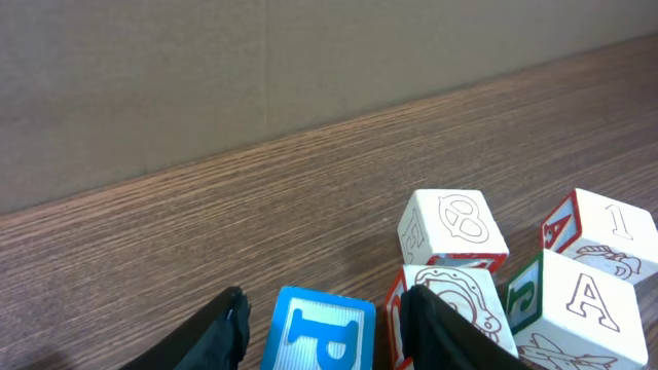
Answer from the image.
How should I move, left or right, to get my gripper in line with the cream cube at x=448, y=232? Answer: right
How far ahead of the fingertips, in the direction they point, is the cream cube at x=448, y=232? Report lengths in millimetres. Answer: 38 mm
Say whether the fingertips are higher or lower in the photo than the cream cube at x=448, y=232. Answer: lower
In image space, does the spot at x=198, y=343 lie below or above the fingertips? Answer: below
